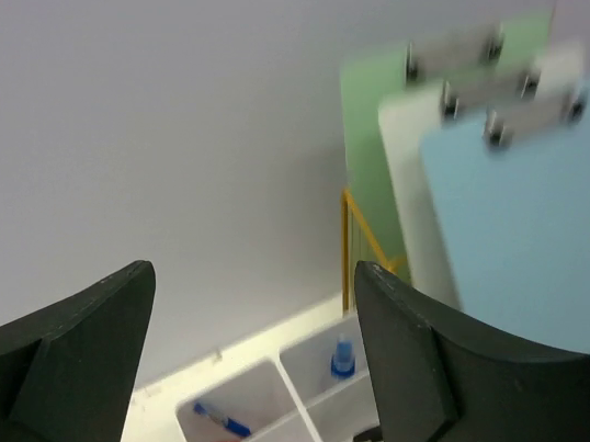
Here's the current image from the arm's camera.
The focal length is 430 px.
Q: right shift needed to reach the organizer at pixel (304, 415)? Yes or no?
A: Yes
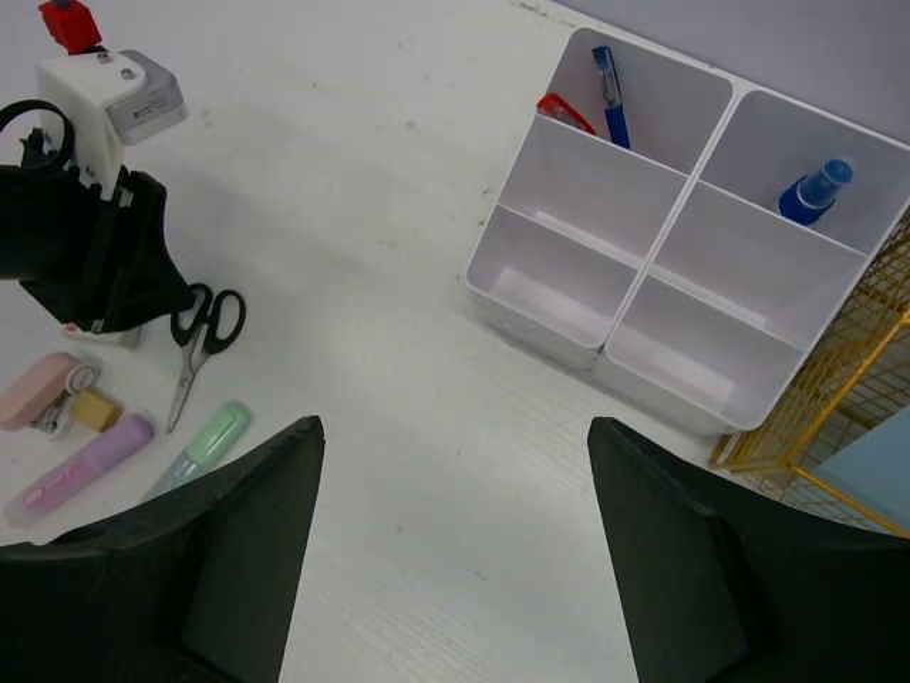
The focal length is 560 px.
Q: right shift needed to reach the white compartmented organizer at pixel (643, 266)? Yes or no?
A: Yes
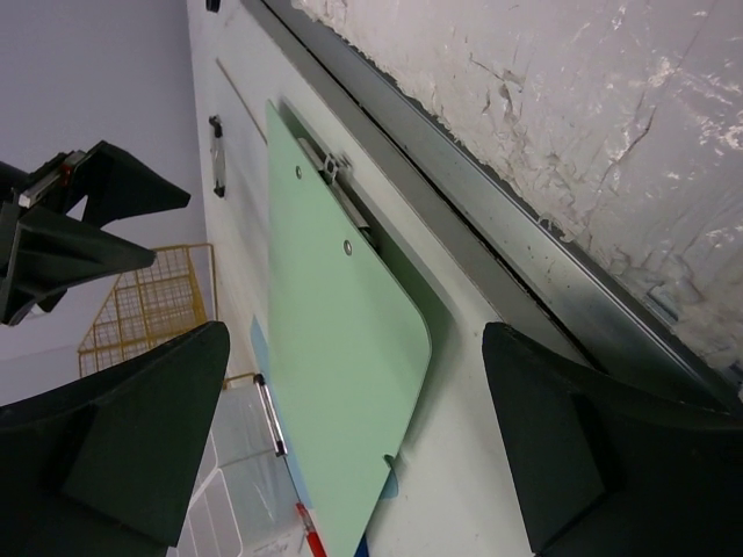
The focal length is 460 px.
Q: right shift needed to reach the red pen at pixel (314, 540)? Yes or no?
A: No
